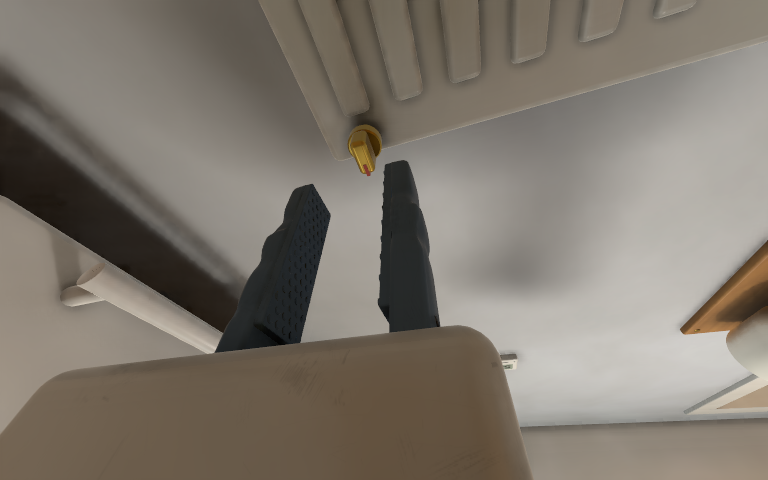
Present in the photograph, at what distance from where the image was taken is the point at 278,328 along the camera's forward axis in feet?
0.290

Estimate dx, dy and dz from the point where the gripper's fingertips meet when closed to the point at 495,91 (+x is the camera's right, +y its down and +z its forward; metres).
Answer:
(0.064, -0.061, 0.030)

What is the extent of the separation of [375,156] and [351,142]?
23mm

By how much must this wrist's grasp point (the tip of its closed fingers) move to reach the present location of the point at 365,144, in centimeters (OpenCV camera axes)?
(-1.3, -2.7, 2.3)

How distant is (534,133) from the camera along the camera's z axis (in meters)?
0.272

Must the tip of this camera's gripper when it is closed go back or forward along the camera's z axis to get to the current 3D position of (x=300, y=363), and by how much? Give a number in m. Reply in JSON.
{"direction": "back", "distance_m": 0.077}

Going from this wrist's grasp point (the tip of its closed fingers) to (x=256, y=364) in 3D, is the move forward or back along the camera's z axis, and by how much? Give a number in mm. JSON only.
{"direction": "back", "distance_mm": 73}

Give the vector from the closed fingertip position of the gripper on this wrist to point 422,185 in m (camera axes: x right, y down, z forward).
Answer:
(0.042, -0.036, 0.185)

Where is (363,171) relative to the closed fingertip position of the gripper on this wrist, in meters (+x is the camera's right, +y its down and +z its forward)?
(-0.015, -0.014, 0.034)

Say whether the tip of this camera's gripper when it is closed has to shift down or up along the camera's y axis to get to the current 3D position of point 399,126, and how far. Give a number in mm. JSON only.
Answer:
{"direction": "up", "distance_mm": 47}

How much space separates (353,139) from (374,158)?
19mm

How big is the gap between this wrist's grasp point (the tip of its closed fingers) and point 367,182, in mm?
189

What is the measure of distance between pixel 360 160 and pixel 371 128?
0.078 feet

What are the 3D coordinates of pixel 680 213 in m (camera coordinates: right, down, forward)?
(0.373, -0.033, 0.342)

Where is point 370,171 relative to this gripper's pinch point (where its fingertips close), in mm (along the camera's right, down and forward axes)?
(-11, -14, 34)

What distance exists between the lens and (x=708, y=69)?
0.756ft

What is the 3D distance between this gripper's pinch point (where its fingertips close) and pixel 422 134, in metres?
0.070

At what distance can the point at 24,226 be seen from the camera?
8.51 inches

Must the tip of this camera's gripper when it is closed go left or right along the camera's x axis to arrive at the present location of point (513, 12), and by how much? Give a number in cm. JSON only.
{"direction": "right", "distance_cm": 6.2}

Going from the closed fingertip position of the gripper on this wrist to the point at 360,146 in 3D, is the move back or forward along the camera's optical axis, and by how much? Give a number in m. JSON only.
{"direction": "forward", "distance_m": 0.022}
